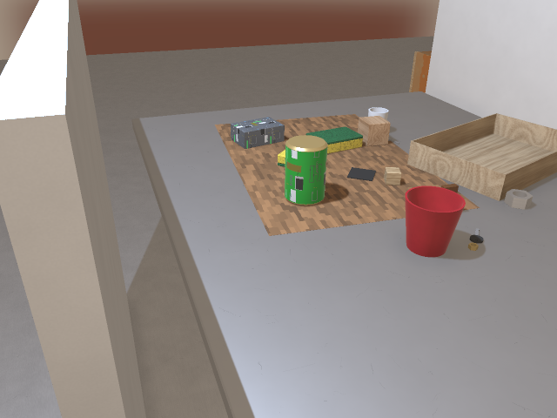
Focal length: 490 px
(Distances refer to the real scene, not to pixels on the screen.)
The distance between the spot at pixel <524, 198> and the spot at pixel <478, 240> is 6.7 inches.
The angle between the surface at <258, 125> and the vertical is 88 deg.
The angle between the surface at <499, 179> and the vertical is 1 deg.
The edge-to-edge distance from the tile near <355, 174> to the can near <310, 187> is 3.6 inches.
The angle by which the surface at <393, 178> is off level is 90 deg.
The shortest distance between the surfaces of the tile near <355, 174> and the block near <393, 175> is 0.8 inches.
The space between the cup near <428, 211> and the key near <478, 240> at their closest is 1.8 inches.
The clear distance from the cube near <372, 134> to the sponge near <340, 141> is 0.5 inches.
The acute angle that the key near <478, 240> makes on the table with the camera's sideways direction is 76 deg.
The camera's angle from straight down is 62 deg.
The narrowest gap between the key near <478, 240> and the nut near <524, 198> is 4.8 inches.
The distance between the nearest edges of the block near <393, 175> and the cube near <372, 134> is 7.1 inches.
